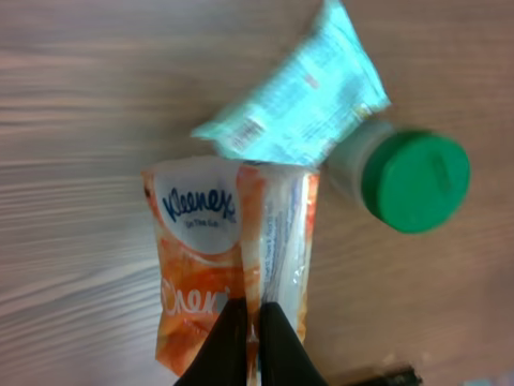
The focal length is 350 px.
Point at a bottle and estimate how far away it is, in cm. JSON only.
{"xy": [399, 169], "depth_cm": 20.4}
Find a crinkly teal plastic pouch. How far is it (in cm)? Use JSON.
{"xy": [304, 110], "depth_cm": 24.3}
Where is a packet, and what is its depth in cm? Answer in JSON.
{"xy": [232, 207], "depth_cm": 8.6}
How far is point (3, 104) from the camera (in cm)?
21.7
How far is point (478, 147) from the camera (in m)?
0.318
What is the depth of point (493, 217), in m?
0.353
